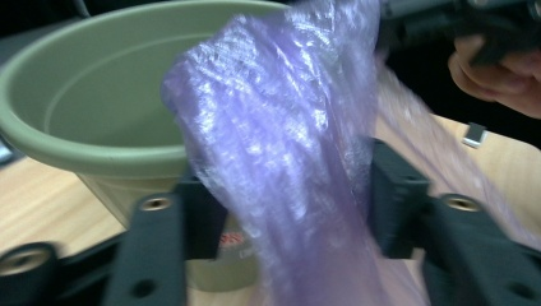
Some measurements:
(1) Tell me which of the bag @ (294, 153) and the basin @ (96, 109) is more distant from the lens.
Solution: The basin.
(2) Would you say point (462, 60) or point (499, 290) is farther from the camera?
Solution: Point (462, 60).
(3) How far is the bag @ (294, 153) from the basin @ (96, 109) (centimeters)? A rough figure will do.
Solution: About 21 cm.
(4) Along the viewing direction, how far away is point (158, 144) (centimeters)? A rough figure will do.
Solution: About 30 cm.
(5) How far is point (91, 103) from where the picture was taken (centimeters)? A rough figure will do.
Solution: About 22 cm.
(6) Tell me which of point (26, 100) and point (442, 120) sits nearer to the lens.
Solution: Point (26, 100).
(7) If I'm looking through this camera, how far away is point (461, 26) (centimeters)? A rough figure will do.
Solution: About 12 cm.
